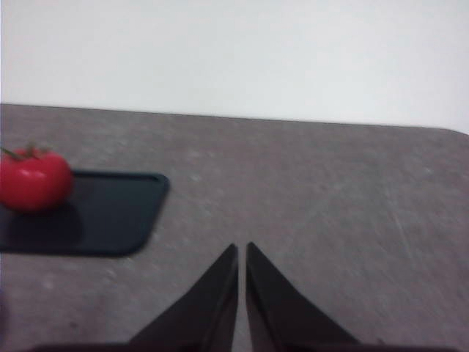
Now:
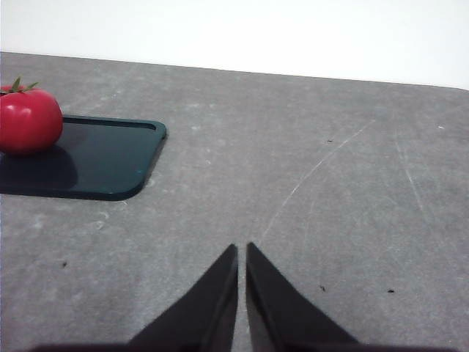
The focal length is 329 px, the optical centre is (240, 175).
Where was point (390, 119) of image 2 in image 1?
[380, 163]
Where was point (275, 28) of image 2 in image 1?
[269, 79]
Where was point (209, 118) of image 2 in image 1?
[208, 167]
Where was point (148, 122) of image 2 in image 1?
[151, 175]
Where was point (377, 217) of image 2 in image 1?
[368, 267]
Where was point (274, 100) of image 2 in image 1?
[269, 146]
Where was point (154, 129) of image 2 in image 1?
[157, 181]
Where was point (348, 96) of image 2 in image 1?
[339, 140]
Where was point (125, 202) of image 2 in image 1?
[130, 258]
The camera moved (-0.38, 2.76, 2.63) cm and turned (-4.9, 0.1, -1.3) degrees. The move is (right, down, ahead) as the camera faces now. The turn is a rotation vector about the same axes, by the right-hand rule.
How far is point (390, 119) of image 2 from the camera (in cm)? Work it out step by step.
Same point in image 1: (380, 163)
Lens distortion: small
With the camera's turn undone = (380, 163) rotated by (4.9, -0.1, 1.3) degrees = (381, 138)
Shift in y = 138 - 119 = 19 px
Pixels from centre = 138 - 175 = -37 px
Depth = (focal length * move down - pixels from centre * move ahead) / shift = (329 * 2.76 - (-37) * 2.63) / 19 = (908.04 - (-97.31)) / 19 = 1005.35 / 19 = 52.9 cm
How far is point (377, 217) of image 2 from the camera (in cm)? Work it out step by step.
Same point in image 1: (368, 267)
Lens distortion: small
With the camera's turn undone = (368, 267) rotated by (4.9, -0.1, 1.3) degrees = (363, 240)
Shift in y = 240 - 217 = 23 px
Pixels from centre = 240 - 175 = 65 px
Depth = (focal length * move down - pixels from centre * move ahead) / shift = (329 * 2.76 - 65 * 2.63) / 23 = (908.04 - 170.95) / 23 = 737.09 / 23 = 32.0 cm
